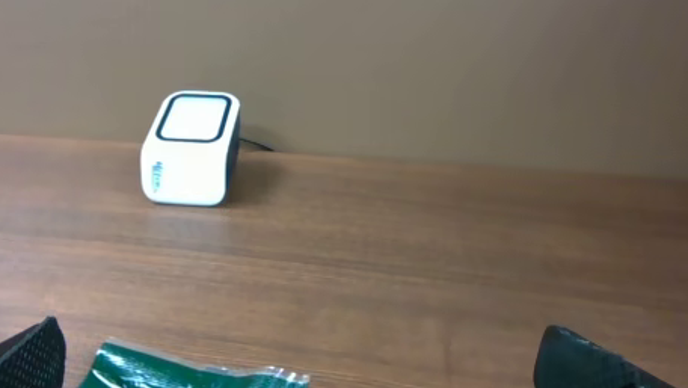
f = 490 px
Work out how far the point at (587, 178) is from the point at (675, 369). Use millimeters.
312
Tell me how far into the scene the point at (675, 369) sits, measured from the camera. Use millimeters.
359
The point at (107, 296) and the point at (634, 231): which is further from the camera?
point at (634, 231)
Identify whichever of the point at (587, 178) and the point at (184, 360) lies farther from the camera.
point at (587, 178)
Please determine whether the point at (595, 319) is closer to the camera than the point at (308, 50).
yep
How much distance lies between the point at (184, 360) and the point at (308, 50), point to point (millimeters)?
383
